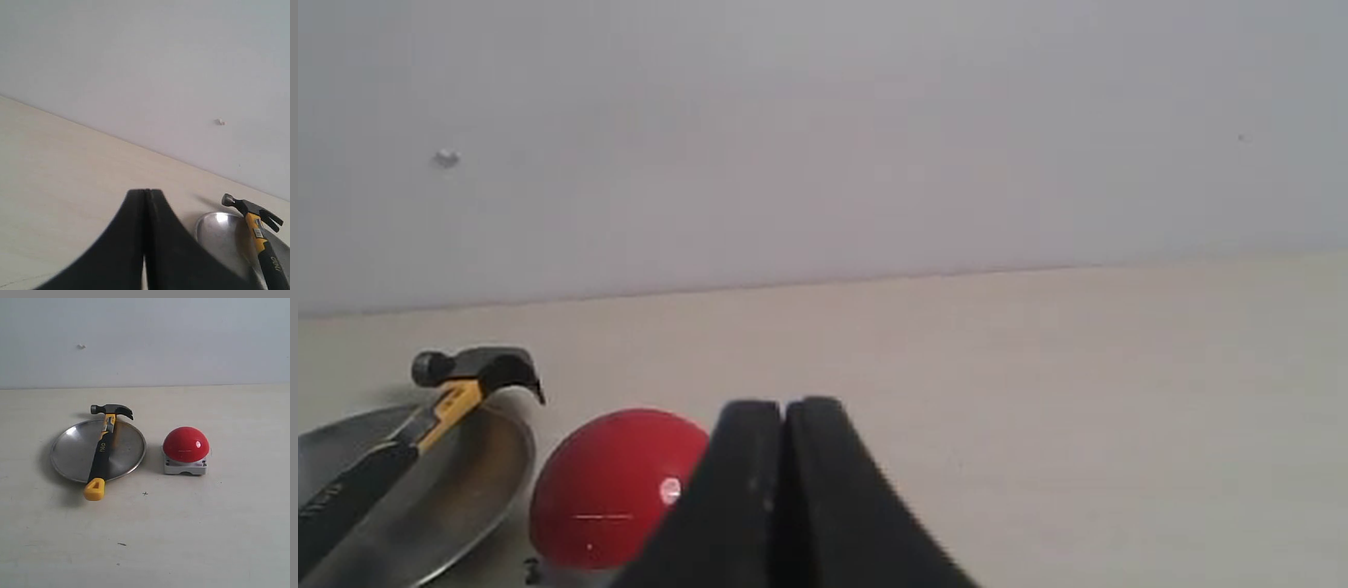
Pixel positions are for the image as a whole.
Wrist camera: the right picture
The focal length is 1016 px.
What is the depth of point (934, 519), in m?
0.481
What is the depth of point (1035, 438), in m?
0.528
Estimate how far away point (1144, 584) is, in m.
0.420
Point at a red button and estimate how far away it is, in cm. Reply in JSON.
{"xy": [613, 485], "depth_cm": 44.5}
